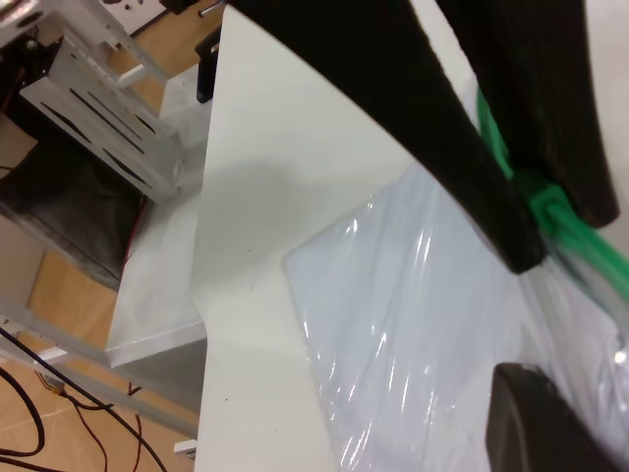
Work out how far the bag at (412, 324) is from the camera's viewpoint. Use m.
0.299

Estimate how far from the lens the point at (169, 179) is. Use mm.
1122

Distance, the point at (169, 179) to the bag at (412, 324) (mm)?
895

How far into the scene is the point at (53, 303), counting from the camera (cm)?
211.1

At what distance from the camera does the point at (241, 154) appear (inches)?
19.9

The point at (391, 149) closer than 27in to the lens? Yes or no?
yes

